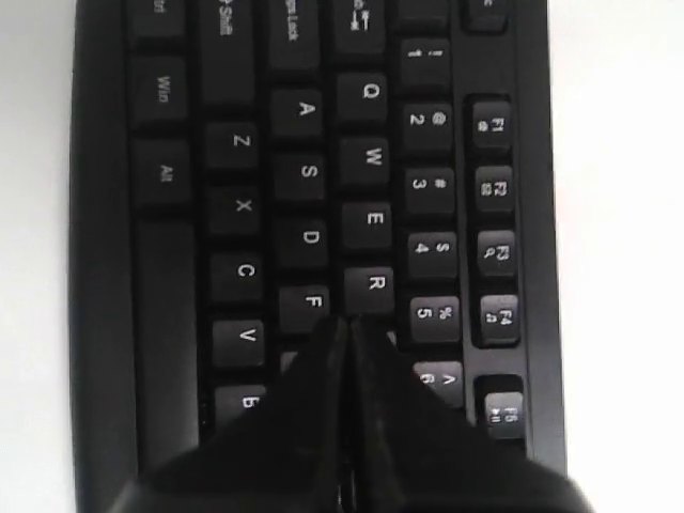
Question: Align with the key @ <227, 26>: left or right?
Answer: left

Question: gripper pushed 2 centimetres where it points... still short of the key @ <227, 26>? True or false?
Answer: true

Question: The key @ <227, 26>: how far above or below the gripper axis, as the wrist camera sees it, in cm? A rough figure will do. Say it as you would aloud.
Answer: up by eight centimetres

